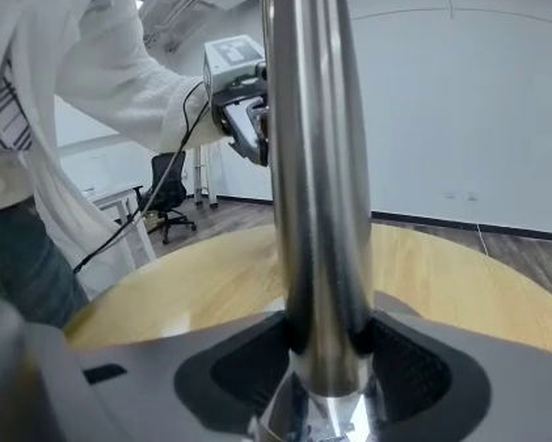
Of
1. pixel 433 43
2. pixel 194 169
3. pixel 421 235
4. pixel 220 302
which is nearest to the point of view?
pixel 220 302

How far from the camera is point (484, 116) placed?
983 millimetres

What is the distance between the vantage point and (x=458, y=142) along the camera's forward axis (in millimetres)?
1232

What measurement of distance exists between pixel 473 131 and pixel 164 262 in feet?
7.367

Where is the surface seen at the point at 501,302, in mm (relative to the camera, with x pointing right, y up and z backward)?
(218, -88, -108)

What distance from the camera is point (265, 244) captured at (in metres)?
0.324

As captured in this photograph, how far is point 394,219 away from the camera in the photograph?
189.1 cm

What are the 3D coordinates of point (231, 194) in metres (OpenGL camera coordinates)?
(-0.795, 0.459, -3.561)

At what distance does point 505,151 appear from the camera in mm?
941

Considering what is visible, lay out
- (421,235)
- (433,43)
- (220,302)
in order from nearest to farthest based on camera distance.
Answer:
(220,302) → (421,235) → (433,43)

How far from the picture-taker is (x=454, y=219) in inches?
57.91

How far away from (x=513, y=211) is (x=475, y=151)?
74.0 centimetres

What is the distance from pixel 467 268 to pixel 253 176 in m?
3.051

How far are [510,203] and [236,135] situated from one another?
235.7cm

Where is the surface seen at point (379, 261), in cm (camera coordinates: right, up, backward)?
(13.1, -5.4, -22.6)

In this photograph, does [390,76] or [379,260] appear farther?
[390,76]

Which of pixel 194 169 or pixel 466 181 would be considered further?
pixel 194 169

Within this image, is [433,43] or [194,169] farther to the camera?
[194,169]

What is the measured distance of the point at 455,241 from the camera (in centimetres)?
128.7

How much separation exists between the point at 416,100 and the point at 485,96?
2.192 ft

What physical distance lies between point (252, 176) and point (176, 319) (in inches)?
118.17

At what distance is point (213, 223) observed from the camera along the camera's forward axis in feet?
8.860

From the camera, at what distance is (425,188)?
5.202ft
